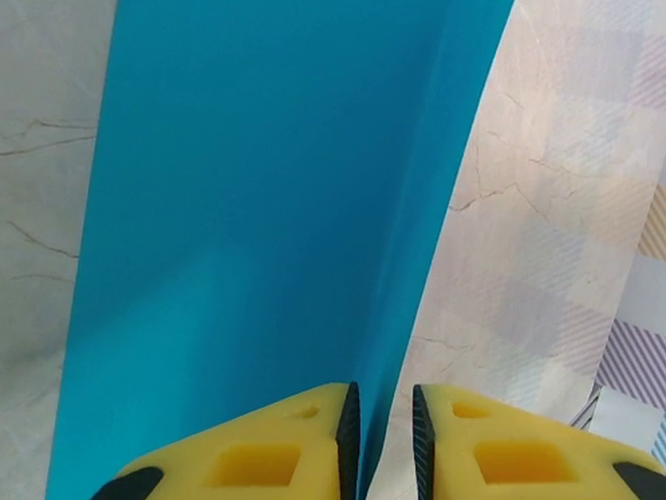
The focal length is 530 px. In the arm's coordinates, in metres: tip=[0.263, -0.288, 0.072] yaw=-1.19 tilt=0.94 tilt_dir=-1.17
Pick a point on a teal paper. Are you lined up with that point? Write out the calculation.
Teal paper: pixel (298, 69)
Going straight down, the gripper lands at: (207, 312)
Gap right in the picture: about 0.032 m
Gap up in the picture: about 0.050 m
Picture right, in the arm's axes = (cos(yaw), sin(yaw)) = (cos(-1.19), sin(-1.19)) = (0.372, -0.928)
Picture up, in the arm's axes = (-sin(yaw), cos(yaw)) = (0.928, 0.372)
Move = gap right * picture right + gap up * picture up = 0.032 * (0.372, -0.928) + 0.050 * (0.928, 0.372) = (0.058, -0.011) m
Target = tip + move = (0.263, -0.288) + (0.058, -0.011) = (0.321, -0.299) m
Length of the move = sqrt(0.058^2 + (-0.011)^2) = 0.059 m
Lined up (within 0.02 m)? 0.059 >= 0.02, so no
